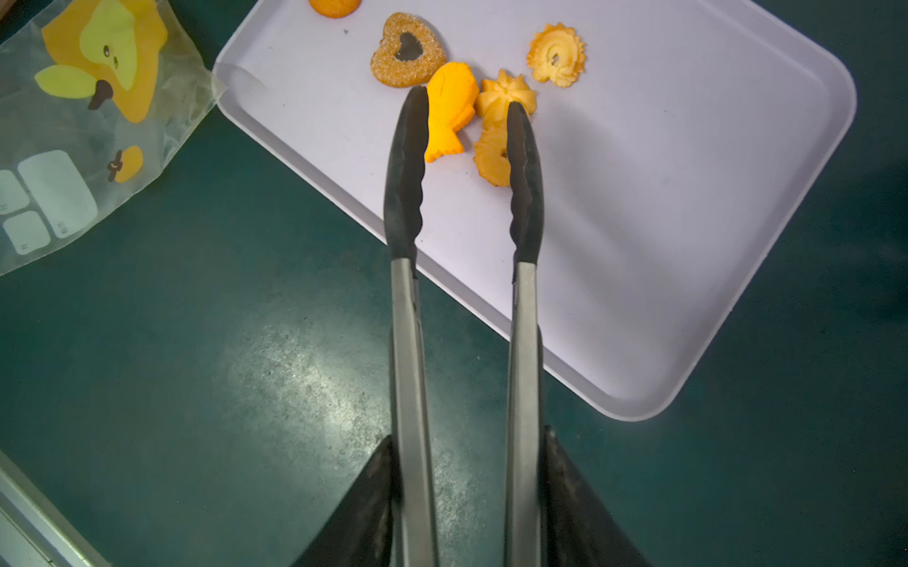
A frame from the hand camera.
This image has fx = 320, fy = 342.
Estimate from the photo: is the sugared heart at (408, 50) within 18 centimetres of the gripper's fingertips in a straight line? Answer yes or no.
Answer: No.
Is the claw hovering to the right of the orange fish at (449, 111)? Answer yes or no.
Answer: Yes.
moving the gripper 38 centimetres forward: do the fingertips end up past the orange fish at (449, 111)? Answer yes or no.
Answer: Yes.
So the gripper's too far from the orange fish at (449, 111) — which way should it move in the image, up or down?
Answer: Up.
